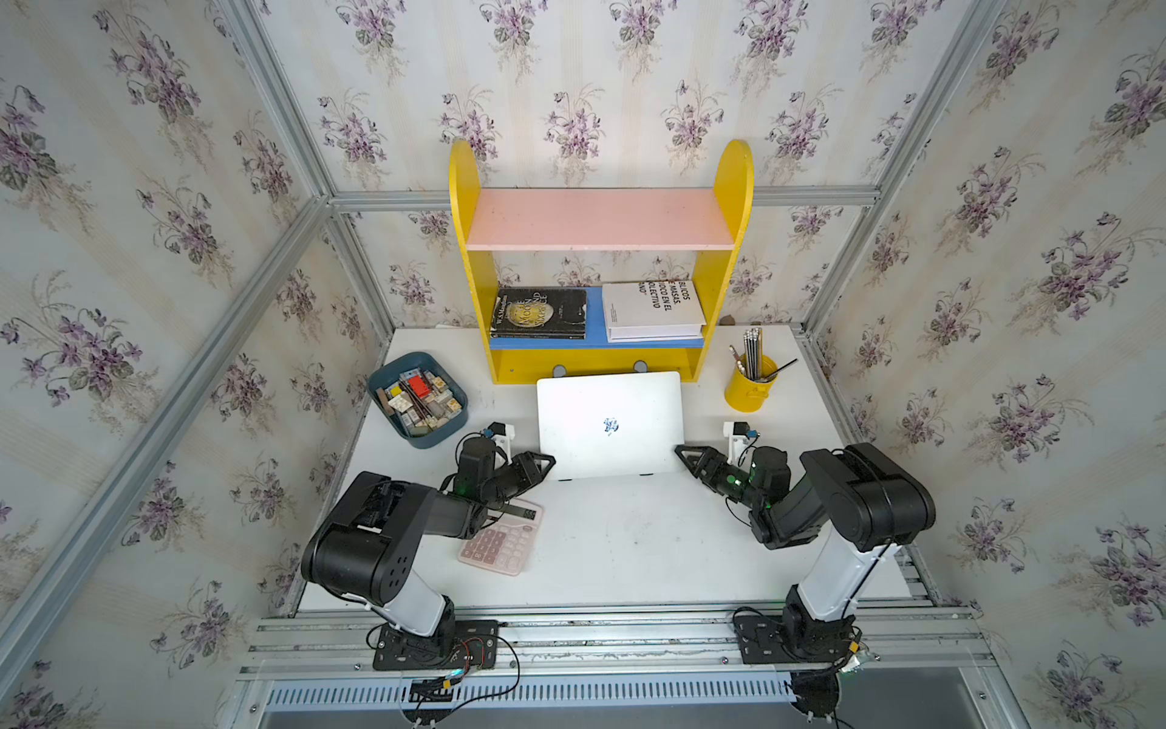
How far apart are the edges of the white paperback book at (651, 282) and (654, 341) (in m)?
0.154
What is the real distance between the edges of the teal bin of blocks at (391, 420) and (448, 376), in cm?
16.1
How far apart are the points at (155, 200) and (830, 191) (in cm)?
118.0
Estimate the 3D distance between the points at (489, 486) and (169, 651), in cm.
47.5
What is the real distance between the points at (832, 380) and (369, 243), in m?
1.238
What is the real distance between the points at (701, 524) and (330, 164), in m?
1.056
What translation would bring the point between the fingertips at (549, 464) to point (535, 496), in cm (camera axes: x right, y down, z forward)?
-2.9, 6.6, 0.1
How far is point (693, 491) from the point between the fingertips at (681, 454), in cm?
8.1
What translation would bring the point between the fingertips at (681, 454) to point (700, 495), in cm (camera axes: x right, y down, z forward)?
3.6, 8.3, -1.5
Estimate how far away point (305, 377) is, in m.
0.920
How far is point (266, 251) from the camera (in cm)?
80.1
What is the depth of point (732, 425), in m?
0.893
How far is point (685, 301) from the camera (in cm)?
103.3
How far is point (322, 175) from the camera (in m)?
0.909
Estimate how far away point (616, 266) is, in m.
1.137
